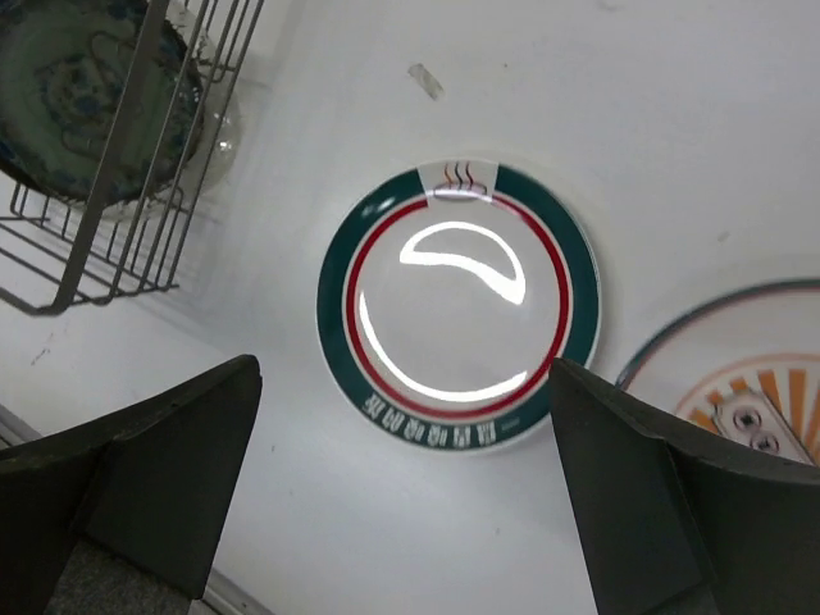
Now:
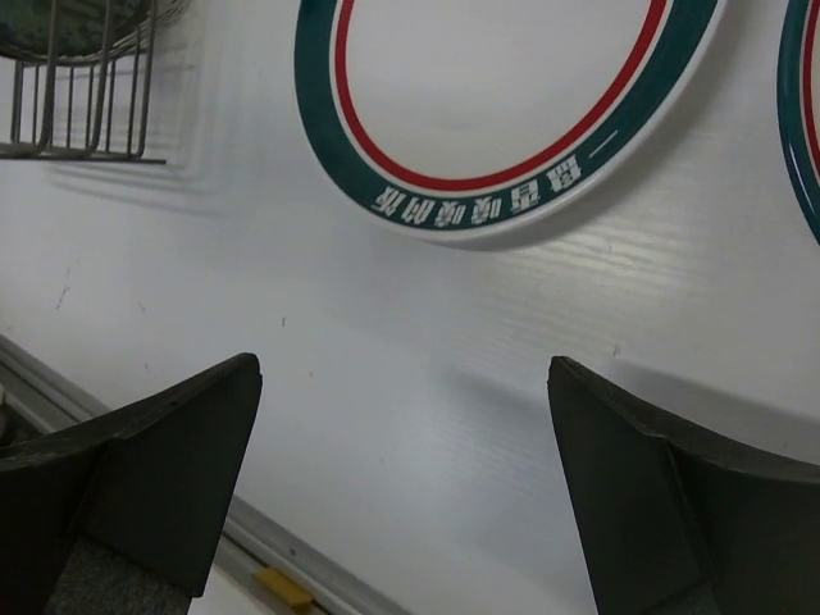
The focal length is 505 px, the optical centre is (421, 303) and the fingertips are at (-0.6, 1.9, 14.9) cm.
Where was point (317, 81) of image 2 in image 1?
[334, 307]
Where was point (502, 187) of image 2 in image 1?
[449, 423]
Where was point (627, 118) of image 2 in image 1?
[526, 414]
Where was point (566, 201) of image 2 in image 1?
[484, 452]
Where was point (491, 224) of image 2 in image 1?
[439, 449]
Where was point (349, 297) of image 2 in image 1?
[328, 449]
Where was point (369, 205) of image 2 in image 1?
[360, 406]
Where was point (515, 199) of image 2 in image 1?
[456, 435]
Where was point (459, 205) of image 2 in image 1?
[420, 425]
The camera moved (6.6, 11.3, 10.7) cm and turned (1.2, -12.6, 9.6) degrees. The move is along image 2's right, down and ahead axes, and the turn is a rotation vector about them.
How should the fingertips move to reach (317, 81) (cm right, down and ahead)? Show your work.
Same point in image 1: (334, 307)
Lens distortion: small
Without the rotation = (334, 307) rotated by (-1.2, 12.6, -9.6) degrees = (448, 322)
Shift in y = 322 − 81 = 241 px
Pixels from centre = 322 − 303 = 19 px
Depth = (focal length × move down − pixels from centre × move ahead) / shift = (505 × 11.3 − 19 × 10.7) / 241 = (5706.5 − 203.3) / 241 = 5503.2 / 241 = 22.8 cm
Right of the camera ≈ -4.8 cm
Down from the camera ≈ -10.2 cm
From the fingertips = (right, down, depth) − fingertips = (-4.8, -10.2, 22.8) − (-0.6, 1.9, 14.9) = (-4.2, -12.1, 7.9) cm
Between the fingers? no
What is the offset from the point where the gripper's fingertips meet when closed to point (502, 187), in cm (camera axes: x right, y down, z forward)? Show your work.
Same point in image 1: (449, 423)
Lens distortion: small
Without the rotation = (449, 423) rotated by (-1.2, 12.6, -9.6) degrees = (586, 423)
Shift in y = 423 − 187 = 236 px
Pixels from centre = 423 − 303 = 120 px
Depth = (focal length × move down − pixels from centre × move ahead) / shift = (505 × 11.3 − 120 × 10.7) / 236 = (5706.5 − 1284) / 236 = 4422.5 / 236 = 18.7 cm
Right of the camera = (x − centre x) × depth / focal length = (502 − 421) × 18.7 / 505 = 3.0 cm
Down from the camera = (y − centre y) × depth / focal length = (187 − 303) × 18.7 / 505 = -4.3 cm
From the fingertips = (right, down, depth) − fingertips = (3.0, -4.3, 18.7) − (-0.6, 1.9, 14.9) = (3.6, -6.2, 3.8) cm
Between the fingers? no
